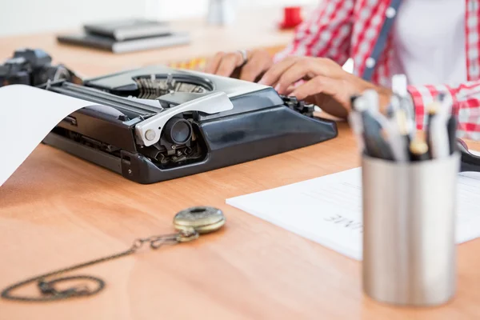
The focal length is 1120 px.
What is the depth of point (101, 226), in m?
0.97
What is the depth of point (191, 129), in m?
1.09
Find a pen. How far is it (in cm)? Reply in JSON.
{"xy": [372, 130], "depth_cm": 75.2}
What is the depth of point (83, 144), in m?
1.20
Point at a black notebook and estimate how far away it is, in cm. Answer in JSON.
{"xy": [127, 35], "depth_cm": 209.1}
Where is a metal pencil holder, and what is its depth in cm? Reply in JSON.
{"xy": [410, 230], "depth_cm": 76.8}
